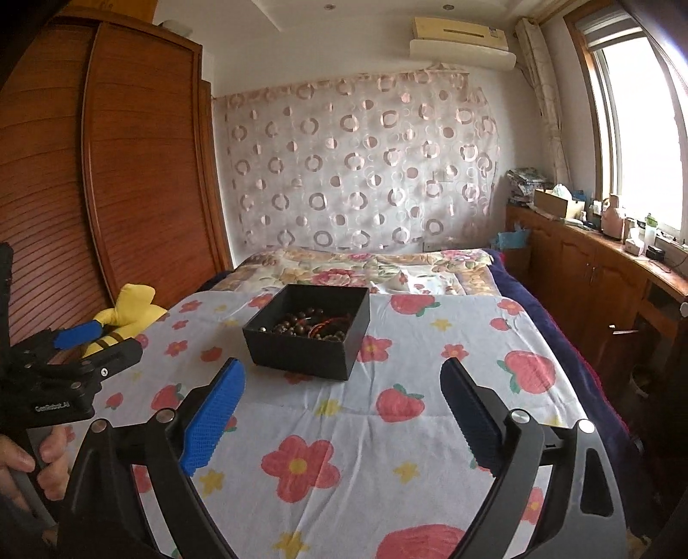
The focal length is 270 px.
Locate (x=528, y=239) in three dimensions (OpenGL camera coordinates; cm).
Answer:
(132.4, 36.0, -152.7)

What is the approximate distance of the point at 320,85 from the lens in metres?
1.653

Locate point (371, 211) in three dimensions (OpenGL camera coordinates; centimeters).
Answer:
(23.2, 63.6, -206.8)

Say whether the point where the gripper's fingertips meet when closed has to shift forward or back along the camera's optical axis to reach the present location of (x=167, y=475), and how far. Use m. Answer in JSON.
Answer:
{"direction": "back", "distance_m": 0.088}

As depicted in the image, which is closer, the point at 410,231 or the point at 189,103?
the point at 189,103

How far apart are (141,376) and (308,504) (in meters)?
0.306

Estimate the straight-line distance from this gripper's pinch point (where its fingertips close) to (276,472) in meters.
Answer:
0.144

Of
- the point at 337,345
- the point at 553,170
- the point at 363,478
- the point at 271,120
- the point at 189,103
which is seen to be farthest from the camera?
the point at 271,120

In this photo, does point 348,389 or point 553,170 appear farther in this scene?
point 553,170

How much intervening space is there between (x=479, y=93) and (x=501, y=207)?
3.232 ft

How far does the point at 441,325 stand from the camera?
14.40 inches

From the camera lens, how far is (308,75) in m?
1.629

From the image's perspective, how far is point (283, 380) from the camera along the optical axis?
0.292m

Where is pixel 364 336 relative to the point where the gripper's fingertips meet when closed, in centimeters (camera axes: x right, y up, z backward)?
(2.9, -2.8, -23.2)

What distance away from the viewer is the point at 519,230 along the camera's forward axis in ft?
5.115

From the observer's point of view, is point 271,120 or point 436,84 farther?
point 271,120

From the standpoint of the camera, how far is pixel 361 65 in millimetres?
1542

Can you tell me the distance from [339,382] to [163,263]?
1045 millimetres

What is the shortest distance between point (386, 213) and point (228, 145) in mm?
1518

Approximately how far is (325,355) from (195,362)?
7.94 inches

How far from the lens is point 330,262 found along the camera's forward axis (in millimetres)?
1428

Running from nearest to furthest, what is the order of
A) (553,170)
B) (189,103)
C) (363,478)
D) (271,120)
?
(363,478), (189,103), (553,170), (271,120)

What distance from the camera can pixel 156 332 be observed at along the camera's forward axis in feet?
1.330

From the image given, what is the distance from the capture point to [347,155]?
189.6 cm

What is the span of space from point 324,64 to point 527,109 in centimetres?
174.9

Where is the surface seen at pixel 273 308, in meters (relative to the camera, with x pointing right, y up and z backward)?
(-0.097, -0.026, -0.360)

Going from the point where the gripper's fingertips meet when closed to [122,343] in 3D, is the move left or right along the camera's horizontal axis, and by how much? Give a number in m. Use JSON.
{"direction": "left", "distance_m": 0.149}
